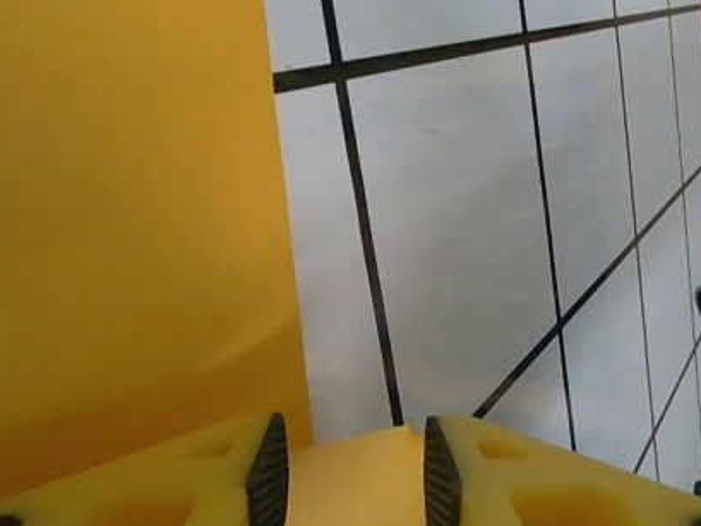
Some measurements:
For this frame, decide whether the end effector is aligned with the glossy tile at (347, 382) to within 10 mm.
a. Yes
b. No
b
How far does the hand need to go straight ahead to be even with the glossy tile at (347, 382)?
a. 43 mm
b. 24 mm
a
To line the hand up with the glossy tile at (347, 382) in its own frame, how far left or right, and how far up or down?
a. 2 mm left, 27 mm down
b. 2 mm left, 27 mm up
a
